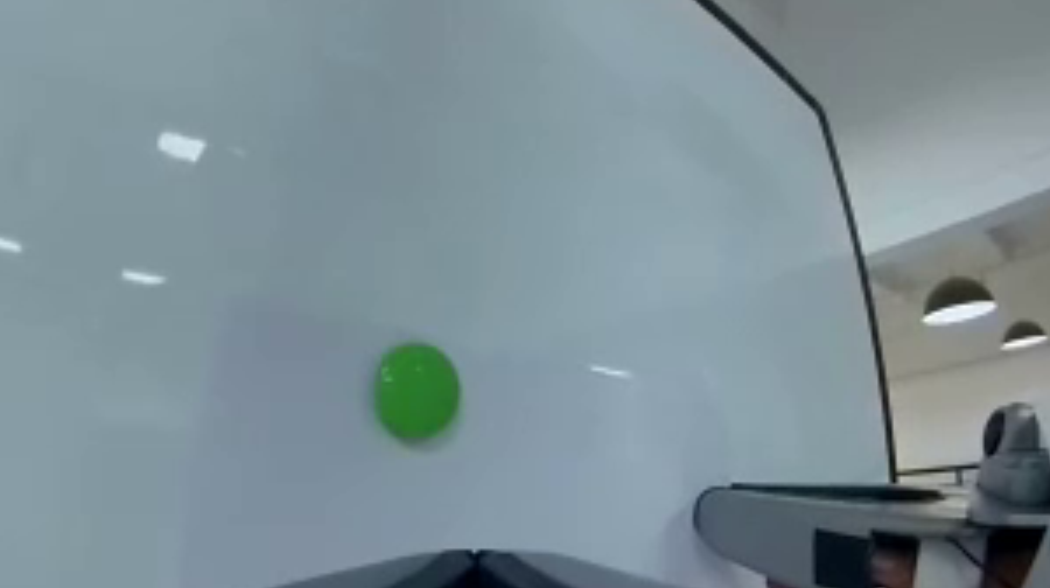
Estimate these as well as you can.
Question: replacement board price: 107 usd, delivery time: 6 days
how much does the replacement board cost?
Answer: 107 usd

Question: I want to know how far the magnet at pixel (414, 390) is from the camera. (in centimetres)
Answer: 16.5 cm

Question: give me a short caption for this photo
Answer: green dot on a glossy whiteboard

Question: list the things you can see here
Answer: whiteboard, green round thing, hanging lamps, gripper tips, grey device

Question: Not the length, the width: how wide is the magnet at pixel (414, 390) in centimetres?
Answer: 3.0 cm

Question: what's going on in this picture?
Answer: a close, tilted view of a shiny white board with a round green object on it, with dome lamps and some grey equipment off to the right.

